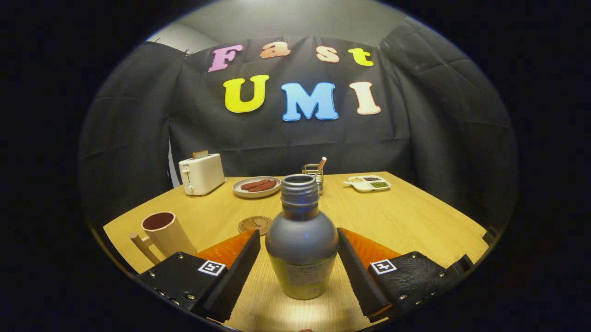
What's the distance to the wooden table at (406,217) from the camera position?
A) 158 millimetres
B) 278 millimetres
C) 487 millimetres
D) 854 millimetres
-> B
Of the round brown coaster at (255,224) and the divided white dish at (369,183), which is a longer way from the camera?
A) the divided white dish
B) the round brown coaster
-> A
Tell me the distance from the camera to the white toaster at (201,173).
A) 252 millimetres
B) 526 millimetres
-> B
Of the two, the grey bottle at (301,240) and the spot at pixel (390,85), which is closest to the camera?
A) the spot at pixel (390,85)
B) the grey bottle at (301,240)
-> B
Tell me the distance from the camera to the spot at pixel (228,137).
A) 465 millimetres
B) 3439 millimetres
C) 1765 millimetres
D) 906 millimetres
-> D
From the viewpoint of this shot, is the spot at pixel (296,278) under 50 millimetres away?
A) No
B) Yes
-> A
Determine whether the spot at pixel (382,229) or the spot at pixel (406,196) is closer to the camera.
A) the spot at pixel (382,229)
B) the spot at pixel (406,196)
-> A
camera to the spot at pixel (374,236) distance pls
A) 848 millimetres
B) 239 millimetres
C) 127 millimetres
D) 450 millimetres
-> B
